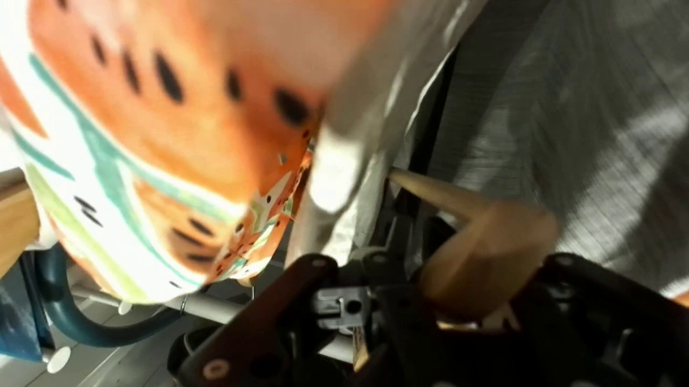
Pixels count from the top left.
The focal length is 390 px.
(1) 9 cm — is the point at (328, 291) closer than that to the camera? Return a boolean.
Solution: False
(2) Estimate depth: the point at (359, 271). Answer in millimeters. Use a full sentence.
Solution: The camera is separated from the point at (359, 271) by 125 mm.
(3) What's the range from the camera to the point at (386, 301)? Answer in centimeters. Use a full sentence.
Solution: The distance from the camera to the point at (386, 301) is 9.6 cm.
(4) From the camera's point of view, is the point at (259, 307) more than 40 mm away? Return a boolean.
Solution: True
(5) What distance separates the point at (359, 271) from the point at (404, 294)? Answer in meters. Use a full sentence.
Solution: Taking depth into account, the point at (359, 271) and the point at (404, 294) are 0.029 m apart.
